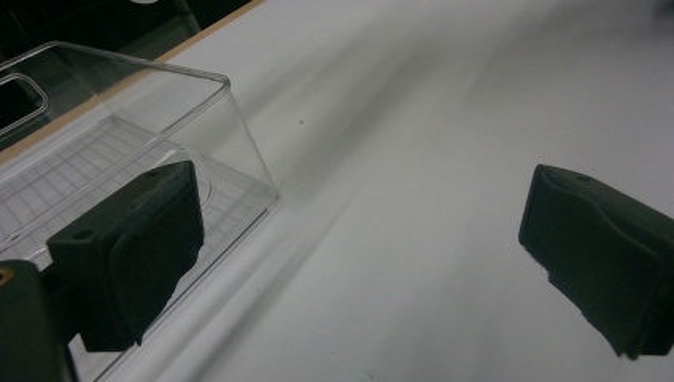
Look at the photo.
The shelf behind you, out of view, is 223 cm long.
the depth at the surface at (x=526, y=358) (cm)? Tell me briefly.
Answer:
Maybe 12.4 cm.
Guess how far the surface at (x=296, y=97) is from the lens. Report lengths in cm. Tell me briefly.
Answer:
The surface at (x=296, y=97) sits about 29.4 cm away.
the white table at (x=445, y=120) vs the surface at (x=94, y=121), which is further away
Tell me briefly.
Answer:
The surface at (x=94, y=121) is farther.
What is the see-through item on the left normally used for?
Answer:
Storing or organizing things
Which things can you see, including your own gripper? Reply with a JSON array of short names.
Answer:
["clear plastic container", "white table", "black gripper fingers"]
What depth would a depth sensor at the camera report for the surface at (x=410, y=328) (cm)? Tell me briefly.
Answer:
14.1 cm, roughly.
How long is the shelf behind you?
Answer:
223 cm
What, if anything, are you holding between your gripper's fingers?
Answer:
Nothing
